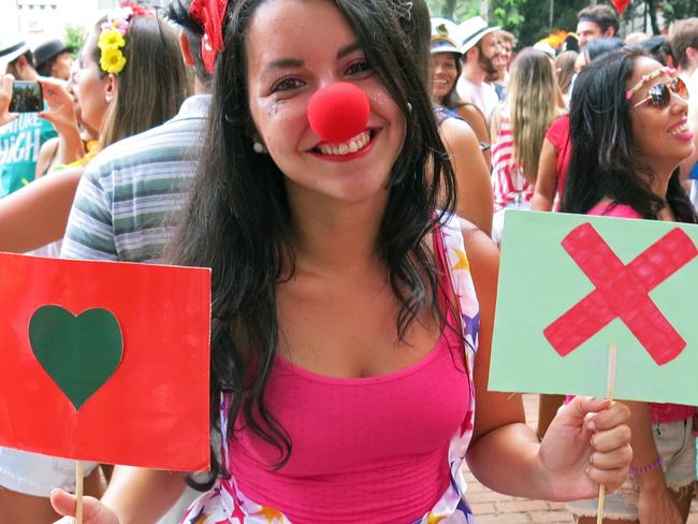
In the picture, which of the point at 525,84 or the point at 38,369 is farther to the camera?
the point at 525,84

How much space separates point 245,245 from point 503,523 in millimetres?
2664

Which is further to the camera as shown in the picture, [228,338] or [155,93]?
[155,93]

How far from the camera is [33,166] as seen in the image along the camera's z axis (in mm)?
4066

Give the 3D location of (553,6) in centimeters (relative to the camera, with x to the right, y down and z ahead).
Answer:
(627, -781, 2462)

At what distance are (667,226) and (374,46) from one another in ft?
1.81

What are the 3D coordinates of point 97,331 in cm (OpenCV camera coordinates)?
(-39, 11, 124)

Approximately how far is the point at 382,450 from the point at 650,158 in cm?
145

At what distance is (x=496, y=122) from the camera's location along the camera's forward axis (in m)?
5.63

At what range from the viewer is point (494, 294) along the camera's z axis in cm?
155

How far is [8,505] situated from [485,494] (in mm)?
2449

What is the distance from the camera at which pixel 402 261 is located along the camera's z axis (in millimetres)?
1548

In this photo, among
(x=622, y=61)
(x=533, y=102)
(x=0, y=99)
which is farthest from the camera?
(x=533, y=102)

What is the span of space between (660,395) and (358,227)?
613 millimetres

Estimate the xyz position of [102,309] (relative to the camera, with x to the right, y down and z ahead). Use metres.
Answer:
(-0.38, 0.07, 1.23)

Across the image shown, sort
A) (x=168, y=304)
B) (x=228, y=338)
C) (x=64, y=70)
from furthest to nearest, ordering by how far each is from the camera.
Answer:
(x=64, y=70) > (x=228, y=338) > (x=168, y=304)

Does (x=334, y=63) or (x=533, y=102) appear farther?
(x=533, y=102)

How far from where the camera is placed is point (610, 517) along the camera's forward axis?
2.15 meters

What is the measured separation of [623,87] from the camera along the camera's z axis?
96.9 inches

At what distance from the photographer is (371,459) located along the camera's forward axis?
1.42 meters

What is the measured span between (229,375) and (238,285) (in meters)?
0.16

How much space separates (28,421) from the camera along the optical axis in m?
1.28

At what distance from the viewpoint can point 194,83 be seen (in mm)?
2604
